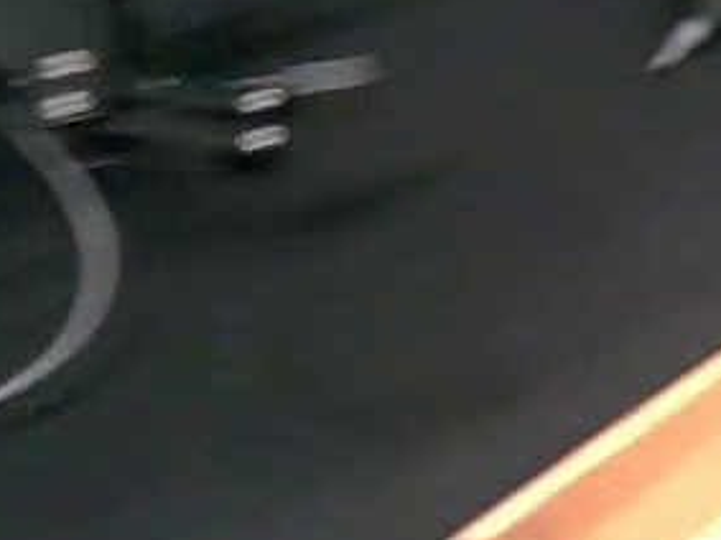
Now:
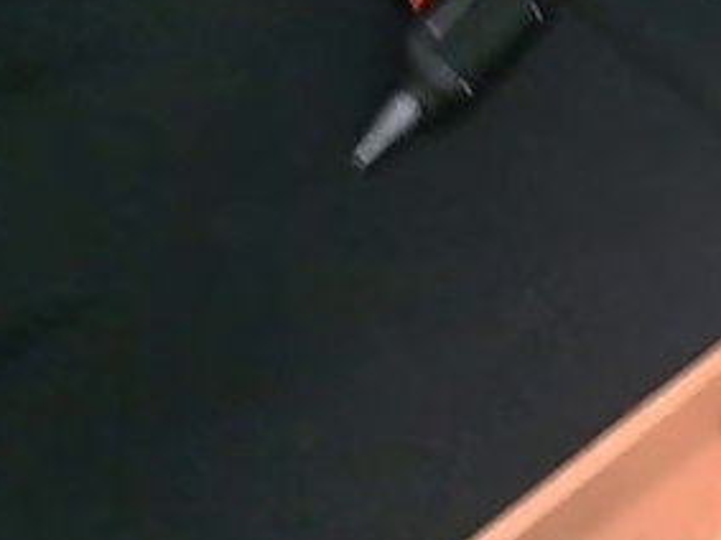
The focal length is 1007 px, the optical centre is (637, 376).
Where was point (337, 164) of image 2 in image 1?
[634, 70]
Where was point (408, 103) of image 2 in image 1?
[700, 22]
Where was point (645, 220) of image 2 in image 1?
out of view
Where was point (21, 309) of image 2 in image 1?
[413, 161]
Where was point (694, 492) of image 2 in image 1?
out of view
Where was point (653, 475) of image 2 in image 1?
out of view
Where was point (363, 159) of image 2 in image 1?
[664, 63]
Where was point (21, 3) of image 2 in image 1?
out of view
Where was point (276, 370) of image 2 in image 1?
[602, 214]
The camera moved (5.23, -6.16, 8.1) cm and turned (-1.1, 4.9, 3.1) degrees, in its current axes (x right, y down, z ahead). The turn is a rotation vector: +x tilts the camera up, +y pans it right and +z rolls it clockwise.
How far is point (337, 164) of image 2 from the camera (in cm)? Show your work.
Same point in image 1: (634, 70)
Lens distortion: small
Corrected for the turn = (634, 70) rotated by (1.1, -4.9, -3.1) degrees = (530, 50)
Disparity in x = 530 - 337 = 193 px
Pixels from centre = 530 - 637 = -107 px
Depth = (focal length * move right - pixels from centre * move ahead) / disparity = (1007 * 5.23 - (-107) * 8.1) / 193 = (5266.61 - (-866.7)) / 193 = 6133.31 / 193 = 31.8 cm
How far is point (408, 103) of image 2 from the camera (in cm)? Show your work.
Same point in image 1: (700, 22)
Lens distortion: small
Corrected for the turn = (700, 22) rotated by (1.1, -4.9, -3.1) degrees = (594, 0)
Disparity in x = 594 - 408 = 186 px
Pixels from centre = 594 - 637 = -43 px
Depth = (focal length * move right - pixels from centre * move ahead) / disparity = (1007 * 5.23 - (-43) * 8.1) / 186 = (5266.61 - (-348.3)) / 186 = 5614.91 / 186 = 30.2 cm
